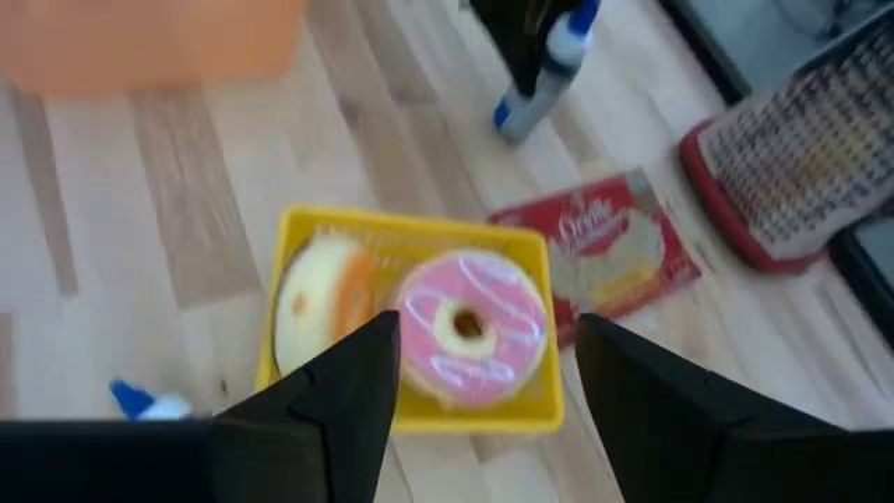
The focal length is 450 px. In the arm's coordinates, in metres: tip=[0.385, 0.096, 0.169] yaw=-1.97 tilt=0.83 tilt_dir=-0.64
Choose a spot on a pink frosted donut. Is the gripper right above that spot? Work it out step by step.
Pink frosted donut: pixel (468, 333)
Going straight down, the gripper lands at: (386, 411)
Error right in the picture ≈ 0.033 m
Error up in the picture ≈ 0.035 m
Picture right, in the arm's axes = (cos(yaw), sin(yaw)) = (cos(-1.97), sin(-1.97)) = (-0.389, -0.921)
Picture up, in the arm's axes = (-sin(yaw), cos(yaw)) = (0.921, -0.389)
Move = error right × picture right + error up × picture up = 0.033 × (-0.389, -0.921) + 0.035 × (0.921, -0.389) = (0.019, -0.044) m
New position = tip + move = (0.385, 0.096) + (0.019, -0.044) = (0.404, 0.052) m
Distance to move = √(0.019² + (-0.044)²) = 0.048 m
Lined up (within 0.02 m)? 0.048 ≥ 0.02, so no
